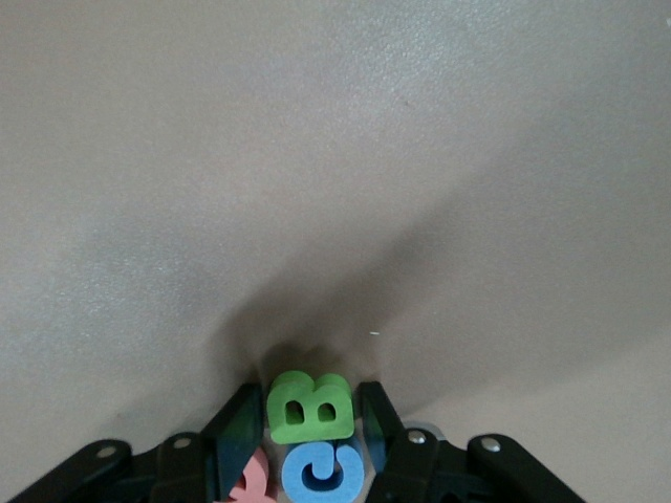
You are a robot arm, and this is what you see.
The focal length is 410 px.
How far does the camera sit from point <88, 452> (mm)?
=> 101 millimetres
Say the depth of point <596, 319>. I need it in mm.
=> 148 millimetres
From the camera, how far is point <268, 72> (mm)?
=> 130 millimetres
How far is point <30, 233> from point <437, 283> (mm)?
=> 144 millimetres
